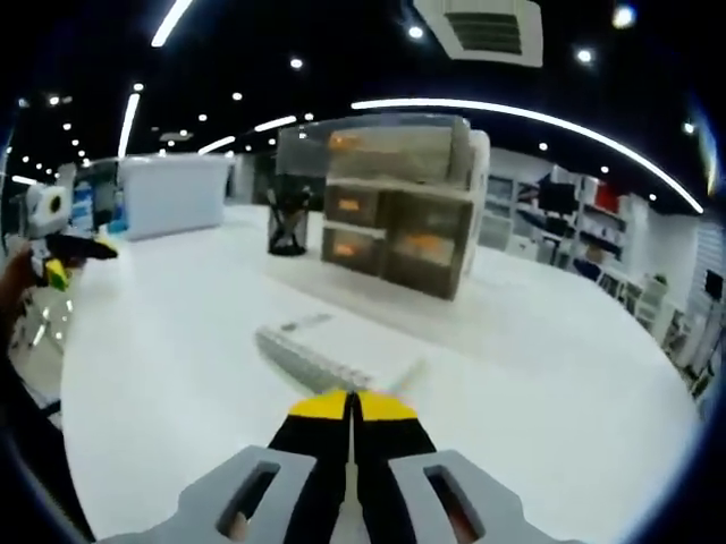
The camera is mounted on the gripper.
Roughly how far is pixel <225, 355> from pixel <294, 334> in the actual scene?
[1] 2cm
[2] 6cm
[3] 3cm
[4] 1cm
Answer:
[2] 6cm
From where this photo was taken, how far away is pixel <294, 334>?
[1] 26cm
[2] 18cm
[3] 12cm
[4] 37cm
Answer:
[2] 18cm
How far apart are pixel <218, 388> and the white book at <338, 351> in real space, point to point?
[1] 5cm
[2] 2cm
[3] 9cm
[4] 1cm
Answer:
[3] 9cm
How far back from the lens is the white book at <338, 351>?
[1] 63cm
[2] 17cm
[3] 124cm
[4] 33cm
Answer:
[2] 17cm
Next, the distance between pixel <239, 447> and pixel <535, 181>.
[1] 1079cm
[2] 554cm
[3] 2104cm
Answer:
[2] 554cm
